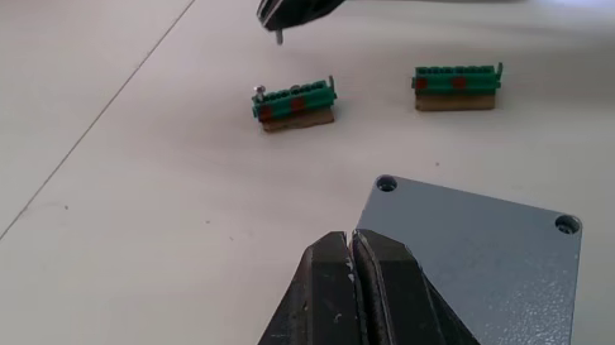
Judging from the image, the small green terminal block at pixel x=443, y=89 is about 4.6 cm long.
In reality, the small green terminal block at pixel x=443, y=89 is 2.3 cm wide.
